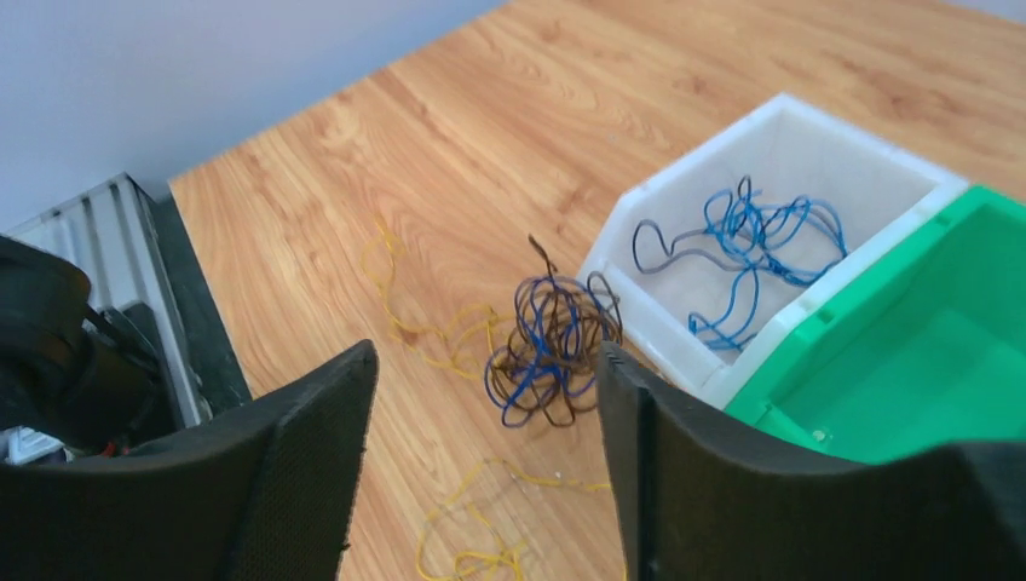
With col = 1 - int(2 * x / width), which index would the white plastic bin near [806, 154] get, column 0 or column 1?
Column 0.
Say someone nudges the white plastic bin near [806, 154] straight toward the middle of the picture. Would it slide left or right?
Left.
